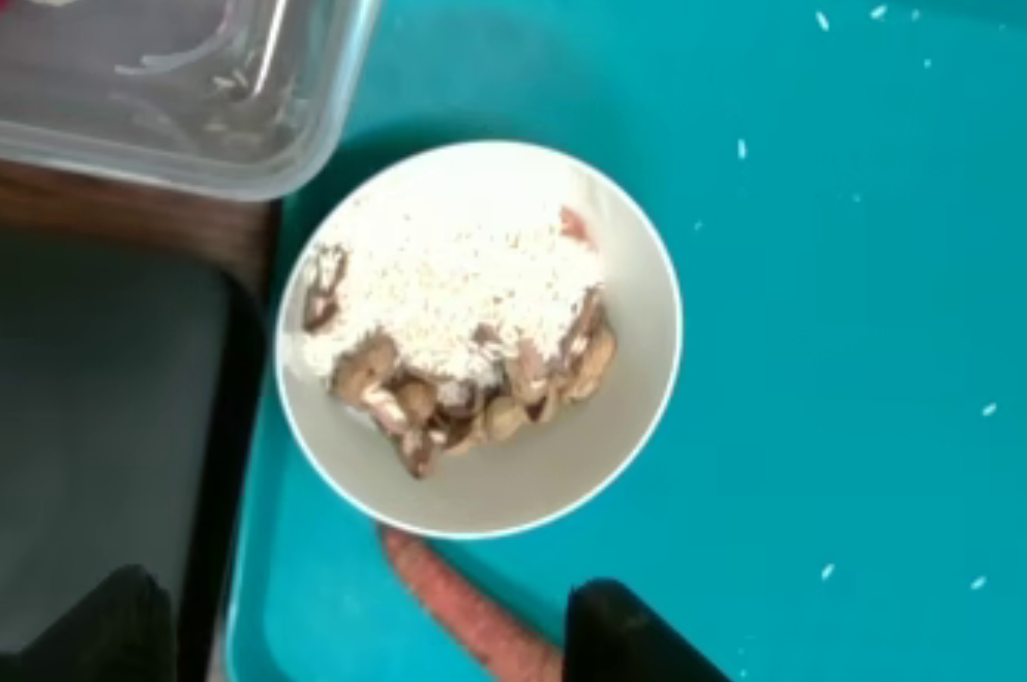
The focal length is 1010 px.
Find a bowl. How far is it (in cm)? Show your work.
Pixel: (510, 488)
Endpoints: (477, 144), (477, 537)
Span in the image = 537 − 144 = 393 px
Actual span ≈ 12.0 cm
Depth = focal length × actual span / span in the image = 1010 × 12.0 / 393 = 30.8 cm
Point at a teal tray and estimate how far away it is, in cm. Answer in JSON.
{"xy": [985, 172], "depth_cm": 35.3}
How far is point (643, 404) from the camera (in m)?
0.307
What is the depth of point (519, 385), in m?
0.315
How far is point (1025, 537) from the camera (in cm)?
39.2
